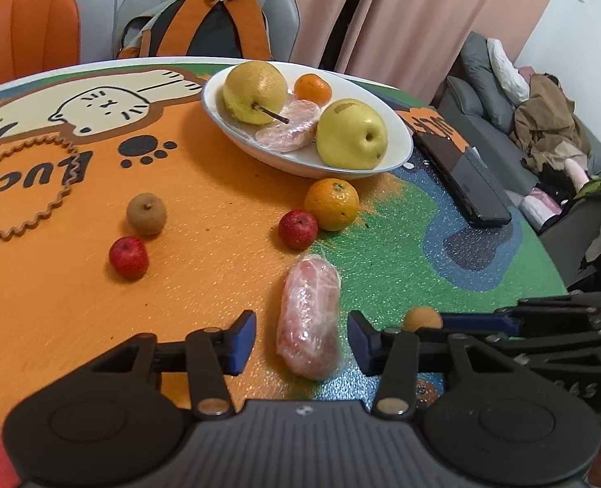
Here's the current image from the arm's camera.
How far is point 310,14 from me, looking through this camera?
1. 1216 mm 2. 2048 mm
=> 1.
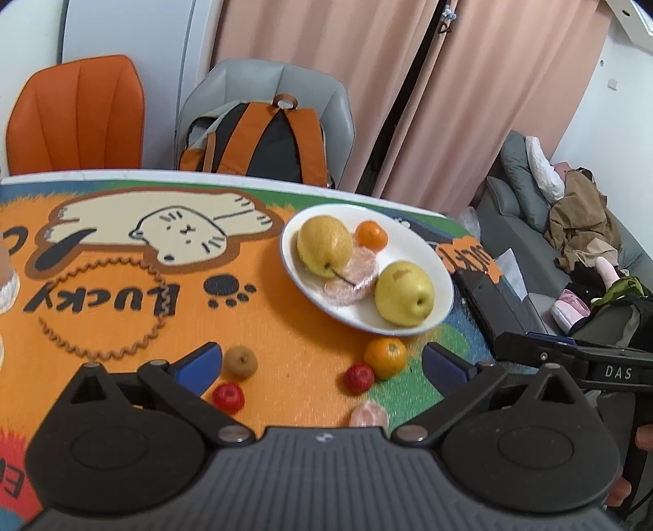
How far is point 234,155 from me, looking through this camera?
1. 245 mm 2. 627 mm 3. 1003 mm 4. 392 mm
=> 2.
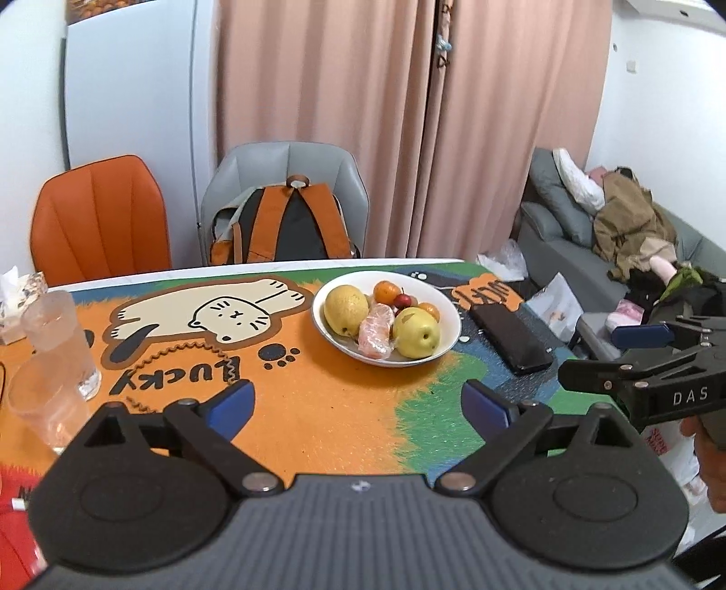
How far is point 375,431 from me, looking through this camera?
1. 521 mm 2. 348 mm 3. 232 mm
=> 2.
